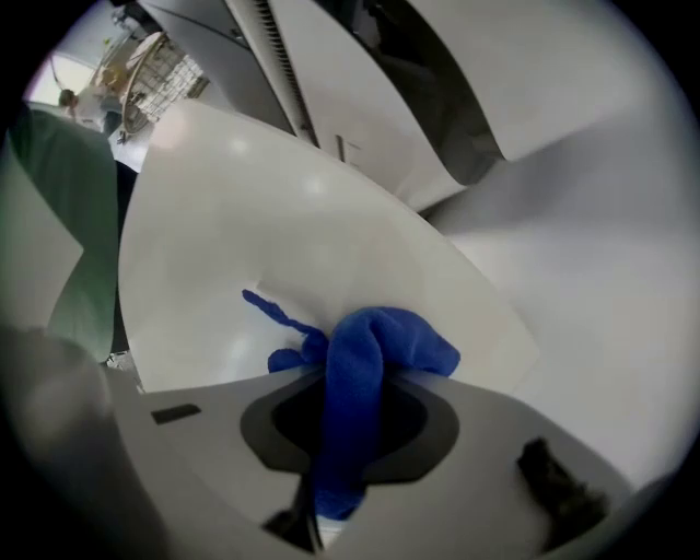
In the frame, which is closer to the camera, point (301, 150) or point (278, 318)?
point (301, 150)

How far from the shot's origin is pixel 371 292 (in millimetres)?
106

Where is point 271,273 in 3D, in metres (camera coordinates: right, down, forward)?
(-0.054, -0.002, 0.105)

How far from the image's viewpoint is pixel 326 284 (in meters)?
0.11

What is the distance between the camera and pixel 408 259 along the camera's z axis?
10.0cm

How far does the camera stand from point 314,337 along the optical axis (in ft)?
0.38

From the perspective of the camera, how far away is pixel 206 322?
11.8 centimetres

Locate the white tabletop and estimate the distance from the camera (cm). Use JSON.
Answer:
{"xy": [263, 218], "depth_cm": 9.6}

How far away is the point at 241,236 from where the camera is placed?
99mm

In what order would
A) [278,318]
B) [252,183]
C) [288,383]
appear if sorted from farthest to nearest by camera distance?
[278,318]
[252,183]
[288,383]

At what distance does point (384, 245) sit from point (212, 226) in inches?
4.86

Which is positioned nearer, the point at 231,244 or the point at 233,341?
the point at 231,244

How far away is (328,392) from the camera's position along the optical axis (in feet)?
0.26

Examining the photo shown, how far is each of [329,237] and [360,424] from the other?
0.11 m

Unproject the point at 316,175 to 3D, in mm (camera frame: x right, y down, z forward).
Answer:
(-21, -62, 89)

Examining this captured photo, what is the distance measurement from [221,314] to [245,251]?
0.06 m

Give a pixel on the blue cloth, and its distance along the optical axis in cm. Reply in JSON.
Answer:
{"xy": [376, 339], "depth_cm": 9.6}

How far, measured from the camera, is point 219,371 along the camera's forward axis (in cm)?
13.3
